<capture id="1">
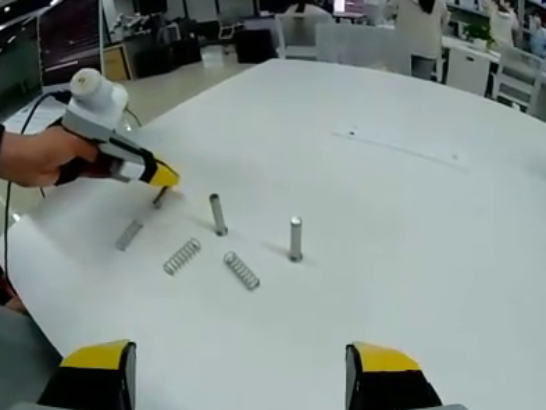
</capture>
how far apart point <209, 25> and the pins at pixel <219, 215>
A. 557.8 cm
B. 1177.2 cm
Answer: A
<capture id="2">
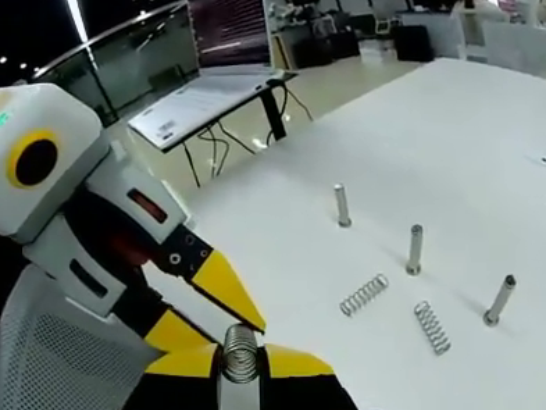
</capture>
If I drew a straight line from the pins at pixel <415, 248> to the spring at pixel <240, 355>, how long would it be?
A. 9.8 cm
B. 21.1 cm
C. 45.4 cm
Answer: B
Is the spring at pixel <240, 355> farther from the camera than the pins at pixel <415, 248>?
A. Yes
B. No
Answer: B
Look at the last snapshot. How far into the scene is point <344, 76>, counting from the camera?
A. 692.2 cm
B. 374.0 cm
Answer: B
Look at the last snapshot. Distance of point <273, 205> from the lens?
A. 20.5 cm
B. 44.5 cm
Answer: B
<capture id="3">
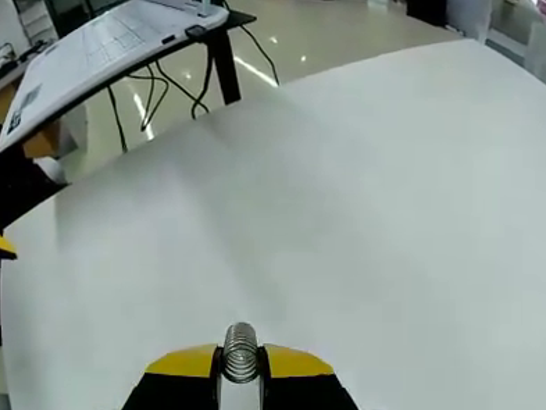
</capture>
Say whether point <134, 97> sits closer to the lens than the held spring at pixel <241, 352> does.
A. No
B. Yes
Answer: A
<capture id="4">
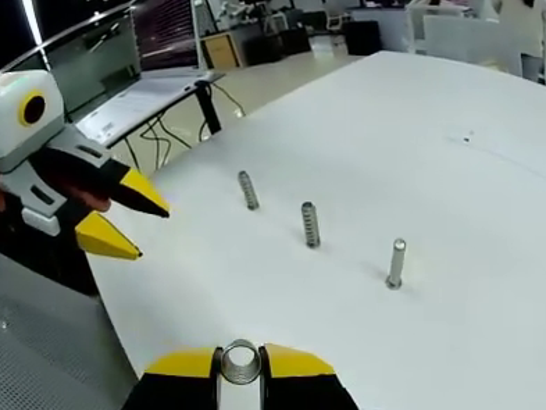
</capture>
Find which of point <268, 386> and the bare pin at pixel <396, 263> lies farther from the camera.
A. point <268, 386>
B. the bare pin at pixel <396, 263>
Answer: B
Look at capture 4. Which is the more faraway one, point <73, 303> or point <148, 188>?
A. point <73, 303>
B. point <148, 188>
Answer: A
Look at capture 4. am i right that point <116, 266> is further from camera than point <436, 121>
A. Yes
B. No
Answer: B
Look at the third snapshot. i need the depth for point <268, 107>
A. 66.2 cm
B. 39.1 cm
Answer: B
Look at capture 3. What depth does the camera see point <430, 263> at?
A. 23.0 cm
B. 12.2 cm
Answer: A
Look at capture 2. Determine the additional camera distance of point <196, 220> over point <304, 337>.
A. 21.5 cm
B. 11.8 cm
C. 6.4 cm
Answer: A
